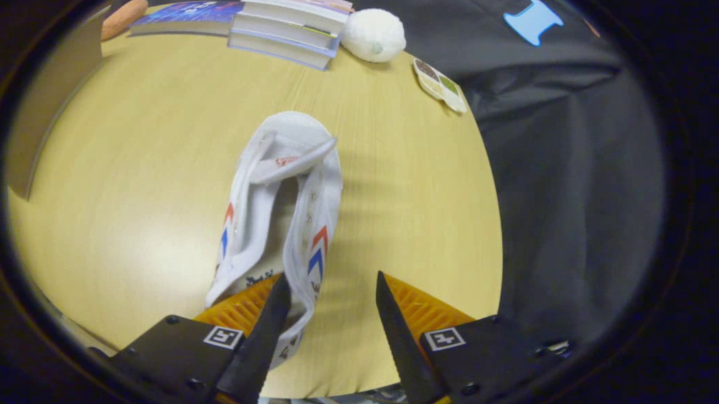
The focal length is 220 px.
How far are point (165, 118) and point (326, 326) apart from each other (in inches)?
11.16

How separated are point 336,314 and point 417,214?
0.17 m

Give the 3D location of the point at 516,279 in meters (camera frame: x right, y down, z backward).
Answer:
(0.526, 0.295, -0.567)

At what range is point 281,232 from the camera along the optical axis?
0.564ft

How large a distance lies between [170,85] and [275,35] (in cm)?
16.5

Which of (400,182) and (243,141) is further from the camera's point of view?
(400,182)

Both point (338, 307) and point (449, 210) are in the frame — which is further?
point (449, 210)

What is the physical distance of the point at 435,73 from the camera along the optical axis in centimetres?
46.8

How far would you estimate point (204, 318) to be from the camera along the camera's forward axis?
0.240ft

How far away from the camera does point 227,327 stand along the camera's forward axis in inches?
2.85

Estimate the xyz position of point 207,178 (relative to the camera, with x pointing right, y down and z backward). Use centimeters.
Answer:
(-13.0, -2.3, -16.1)

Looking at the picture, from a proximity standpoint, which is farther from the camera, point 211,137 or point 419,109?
point 419,109

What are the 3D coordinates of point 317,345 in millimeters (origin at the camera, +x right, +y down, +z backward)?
(-36, 156, -167)

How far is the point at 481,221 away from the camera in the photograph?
1.260 ft

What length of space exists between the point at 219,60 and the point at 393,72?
334 mm

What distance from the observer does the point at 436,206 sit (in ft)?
1.03

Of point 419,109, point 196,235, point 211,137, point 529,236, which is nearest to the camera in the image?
point 196,235

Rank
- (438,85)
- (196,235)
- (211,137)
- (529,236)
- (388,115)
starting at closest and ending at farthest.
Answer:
(196,235)
(211,137)
(388,115)
(438,85)
(529,236)

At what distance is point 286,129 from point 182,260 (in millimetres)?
149

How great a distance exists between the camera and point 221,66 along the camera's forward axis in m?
0.19

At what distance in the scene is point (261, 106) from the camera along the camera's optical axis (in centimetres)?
21.0

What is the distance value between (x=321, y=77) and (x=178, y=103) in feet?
0.66

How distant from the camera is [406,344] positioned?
76 millimetres
